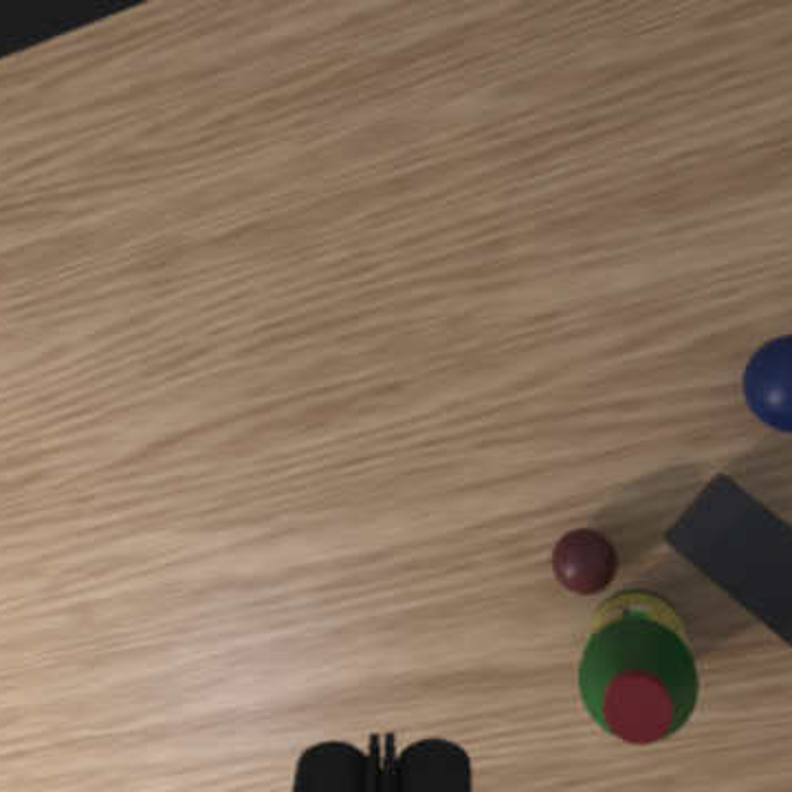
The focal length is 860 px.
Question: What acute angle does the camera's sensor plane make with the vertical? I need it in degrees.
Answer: 74°

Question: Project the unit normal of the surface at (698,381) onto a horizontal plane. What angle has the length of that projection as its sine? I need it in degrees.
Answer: 0°

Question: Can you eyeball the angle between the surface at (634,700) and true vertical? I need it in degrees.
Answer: 90°

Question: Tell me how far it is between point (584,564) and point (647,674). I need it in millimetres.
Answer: 115 mm

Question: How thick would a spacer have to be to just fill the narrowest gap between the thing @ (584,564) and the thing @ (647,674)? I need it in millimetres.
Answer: 8 mm

